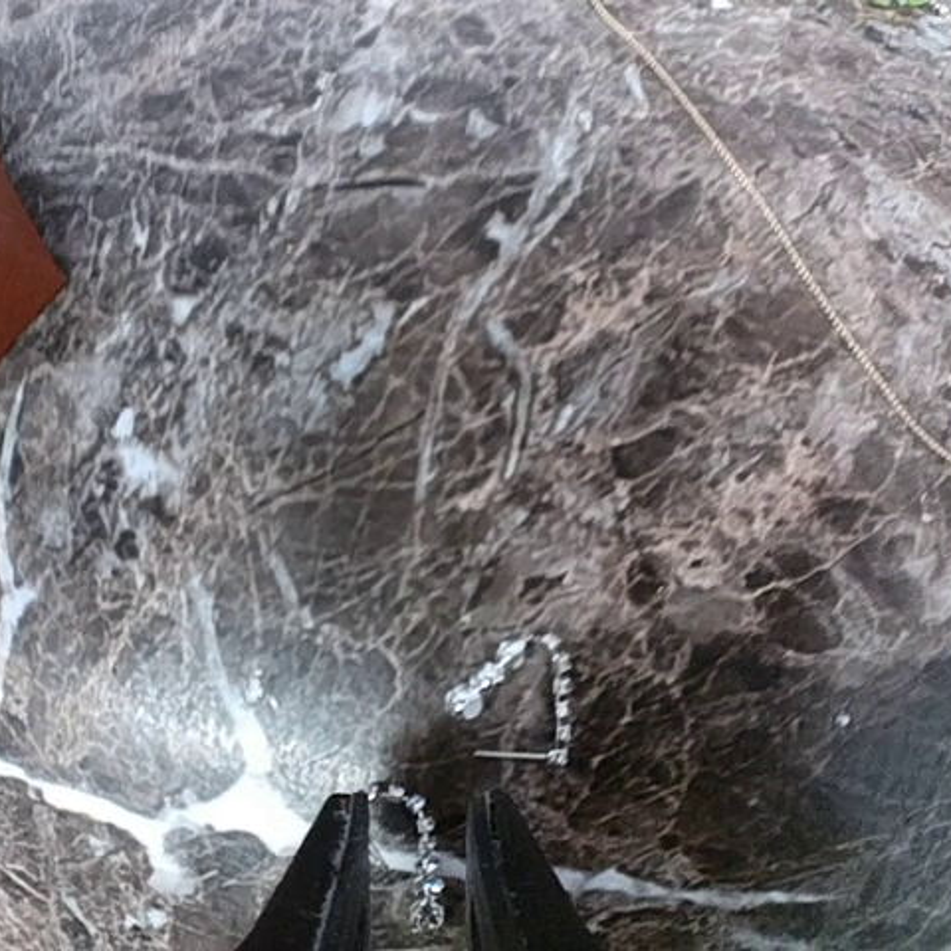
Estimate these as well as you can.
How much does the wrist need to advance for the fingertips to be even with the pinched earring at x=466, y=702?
1.4 centimetres
